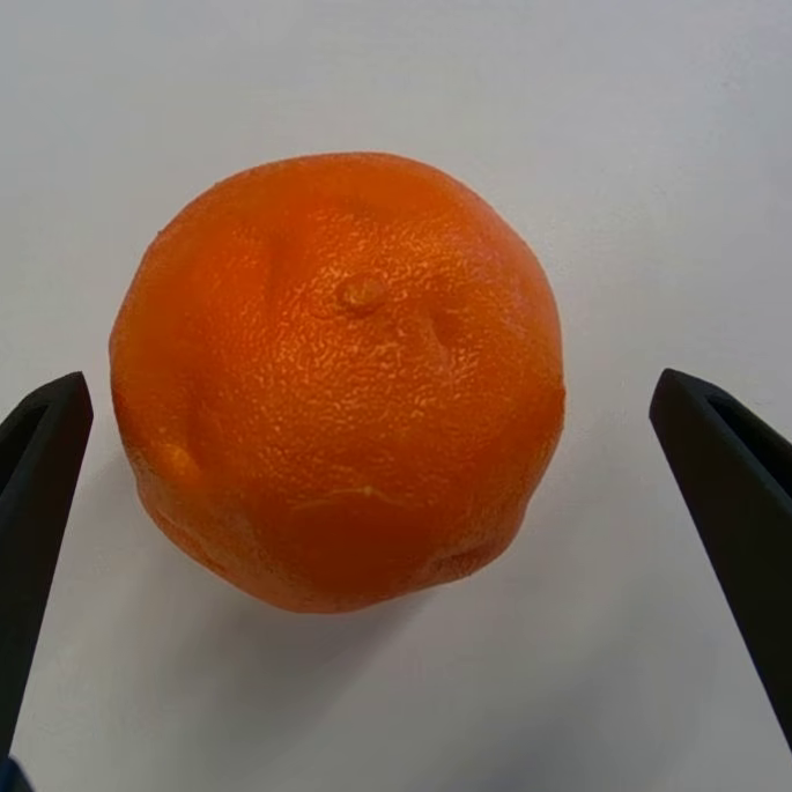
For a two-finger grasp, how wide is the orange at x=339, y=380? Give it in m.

approx. 0.066 metres

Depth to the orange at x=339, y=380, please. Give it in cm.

approx. 9.5 centimetres

